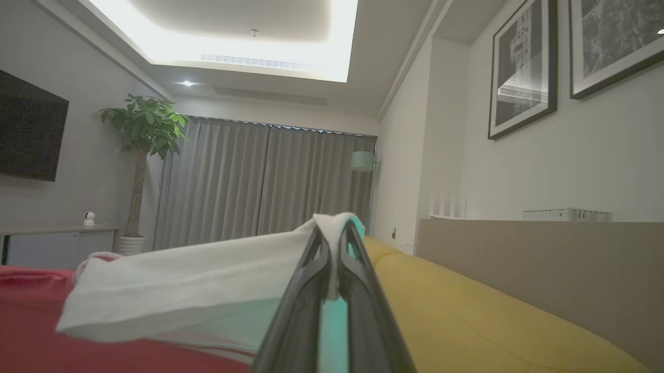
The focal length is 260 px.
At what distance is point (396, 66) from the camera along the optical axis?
2461 millimetres

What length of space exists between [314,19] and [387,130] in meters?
1.36

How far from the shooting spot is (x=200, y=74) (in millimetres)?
3027

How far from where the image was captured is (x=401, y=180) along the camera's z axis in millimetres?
2145

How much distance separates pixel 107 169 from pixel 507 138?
3543 mm

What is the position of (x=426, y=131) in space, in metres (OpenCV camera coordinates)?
(0.629, -0.511, 1.715)

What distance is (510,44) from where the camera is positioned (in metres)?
1.26

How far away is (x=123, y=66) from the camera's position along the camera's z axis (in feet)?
8.81

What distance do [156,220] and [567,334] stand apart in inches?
166.23

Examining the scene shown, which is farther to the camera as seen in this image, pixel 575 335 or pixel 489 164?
pixel 489 164

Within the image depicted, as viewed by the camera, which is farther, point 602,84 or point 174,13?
point 174,13

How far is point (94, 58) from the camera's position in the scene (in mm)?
2355

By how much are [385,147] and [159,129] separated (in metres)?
2.55

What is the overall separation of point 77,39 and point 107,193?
1.47m

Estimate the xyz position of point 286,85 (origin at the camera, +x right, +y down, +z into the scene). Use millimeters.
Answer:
(-557, -1474, 3084)

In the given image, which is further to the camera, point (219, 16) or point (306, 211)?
point (306, 211)

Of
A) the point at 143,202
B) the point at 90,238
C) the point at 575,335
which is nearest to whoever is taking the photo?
the point at 575,335

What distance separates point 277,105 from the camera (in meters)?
3.60

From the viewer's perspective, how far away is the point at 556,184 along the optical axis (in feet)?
3.10

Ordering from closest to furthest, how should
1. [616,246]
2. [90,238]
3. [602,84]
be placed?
[616,246] < [602,84] < [90,238]

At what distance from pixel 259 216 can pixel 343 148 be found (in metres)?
1.52

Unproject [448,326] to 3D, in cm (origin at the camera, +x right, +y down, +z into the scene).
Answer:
(26.1, 26.9, 56.9)

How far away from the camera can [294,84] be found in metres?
3.04
